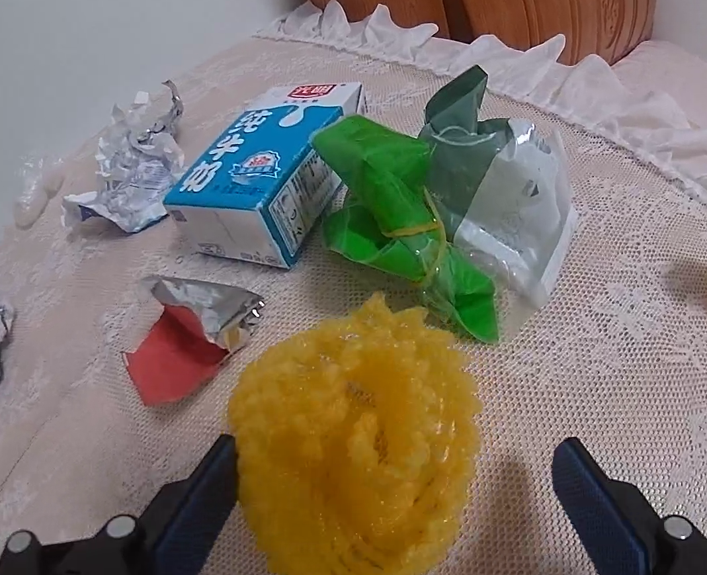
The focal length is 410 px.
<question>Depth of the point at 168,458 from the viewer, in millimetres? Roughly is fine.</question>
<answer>approximately 146 millimeters</answer>
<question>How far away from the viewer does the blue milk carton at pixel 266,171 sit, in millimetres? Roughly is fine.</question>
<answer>approximately 168 millimeters</answer>
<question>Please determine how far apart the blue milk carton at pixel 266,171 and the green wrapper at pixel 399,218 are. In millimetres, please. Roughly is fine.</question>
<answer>approximately 69 millimeters</answer>
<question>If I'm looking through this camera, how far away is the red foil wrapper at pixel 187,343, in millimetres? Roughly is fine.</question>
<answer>approximately 157 millimeters</answer>
